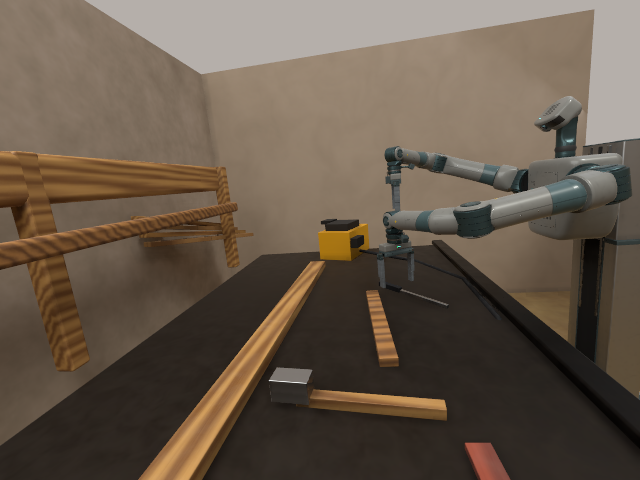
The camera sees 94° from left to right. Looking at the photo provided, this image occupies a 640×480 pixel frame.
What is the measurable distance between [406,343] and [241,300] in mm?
783

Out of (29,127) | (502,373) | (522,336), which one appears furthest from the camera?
(29,127)

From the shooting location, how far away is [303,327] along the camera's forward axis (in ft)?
3.484

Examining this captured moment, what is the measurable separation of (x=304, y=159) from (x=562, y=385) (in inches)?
105.77

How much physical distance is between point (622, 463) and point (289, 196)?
2.855m

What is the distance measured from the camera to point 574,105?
1.040 metres

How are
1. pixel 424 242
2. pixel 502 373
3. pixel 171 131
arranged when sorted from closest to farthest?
1. pixel 502 373
2. pixel 171 131
3. pixel 424 242

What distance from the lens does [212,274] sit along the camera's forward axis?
2969 millimetres

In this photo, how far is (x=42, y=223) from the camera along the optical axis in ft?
3.470

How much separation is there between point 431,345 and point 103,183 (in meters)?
1.451

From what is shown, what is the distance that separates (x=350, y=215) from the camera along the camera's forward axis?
305.2cm

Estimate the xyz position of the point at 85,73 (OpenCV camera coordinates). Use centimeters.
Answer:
(-134.6, -95.6, 173.0)

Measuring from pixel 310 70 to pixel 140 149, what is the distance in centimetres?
167.8

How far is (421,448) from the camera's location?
551 mm

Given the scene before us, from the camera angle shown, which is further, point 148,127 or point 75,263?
point 148,127

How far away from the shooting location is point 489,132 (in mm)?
2719

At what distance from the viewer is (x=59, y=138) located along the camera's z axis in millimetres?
1559

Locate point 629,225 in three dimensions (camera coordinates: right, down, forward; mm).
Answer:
(1090, -51, 1062)

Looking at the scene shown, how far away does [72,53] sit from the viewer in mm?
1659

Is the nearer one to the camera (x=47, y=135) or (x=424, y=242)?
(x=47, y=135)

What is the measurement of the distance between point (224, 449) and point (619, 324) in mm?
1403

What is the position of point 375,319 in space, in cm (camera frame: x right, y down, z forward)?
(18.7, 26.8, 101.4)

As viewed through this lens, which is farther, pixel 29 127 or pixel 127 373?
pixel 29 127
